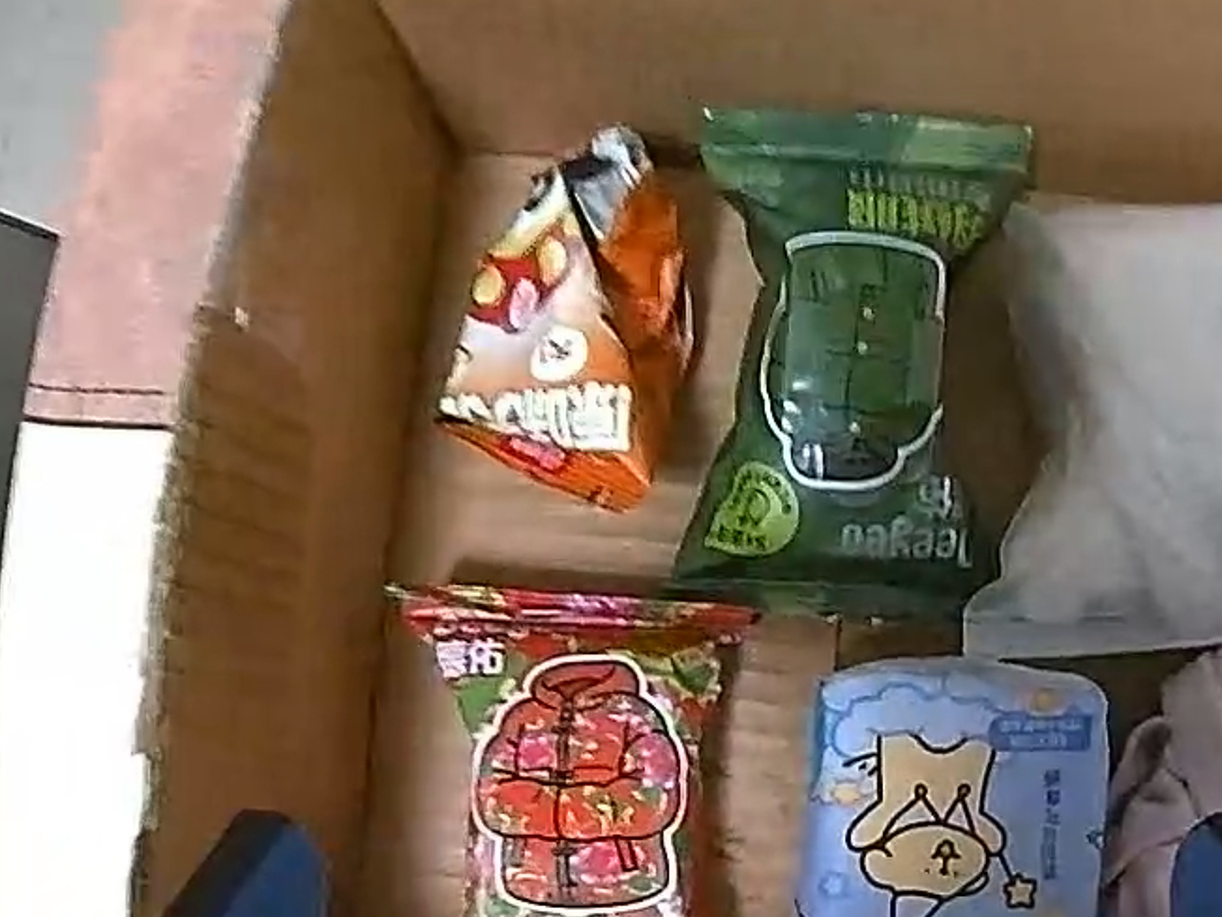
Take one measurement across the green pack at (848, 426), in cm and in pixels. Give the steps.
True span ≈ 12.3 cm
Edge pixels: (837, 618), (868, 111)
Span in the image = sqrt((868 - 837)^2 + (618 - 111)^2) = 508 px
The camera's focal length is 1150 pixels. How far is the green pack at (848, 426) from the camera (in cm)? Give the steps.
Distance from the camera = focal length * true span / span in the image = 1150 * 12.3 / 508 = 27.8 cm
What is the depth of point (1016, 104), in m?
0.264
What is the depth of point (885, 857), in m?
0.246
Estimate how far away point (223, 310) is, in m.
0.199
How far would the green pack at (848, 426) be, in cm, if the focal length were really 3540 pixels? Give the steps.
Distance from the camera = focal length * true span / span in the image = 3540 * 12.3 / 508 = 85.7 cm
